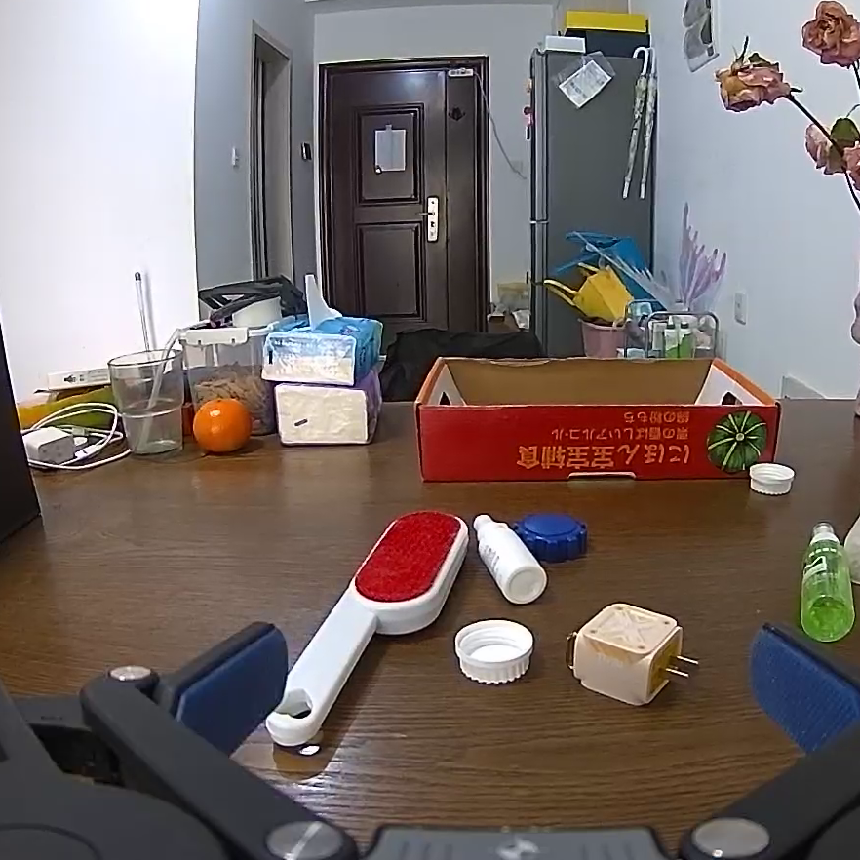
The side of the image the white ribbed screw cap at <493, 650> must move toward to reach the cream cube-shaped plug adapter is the right.
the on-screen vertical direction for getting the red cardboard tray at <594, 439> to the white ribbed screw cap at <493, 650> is down
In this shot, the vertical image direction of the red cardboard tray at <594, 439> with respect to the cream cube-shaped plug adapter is up.
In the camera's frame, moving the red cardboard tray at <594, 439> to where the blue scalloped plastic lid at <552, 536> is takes 43 mm to the left, 70 mm down and 136 mm back.
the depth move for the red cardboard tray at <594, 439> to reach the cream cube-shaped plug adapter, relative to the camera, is closer
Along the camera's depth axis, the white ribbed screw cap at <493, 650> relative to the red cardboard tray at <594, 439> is closer.
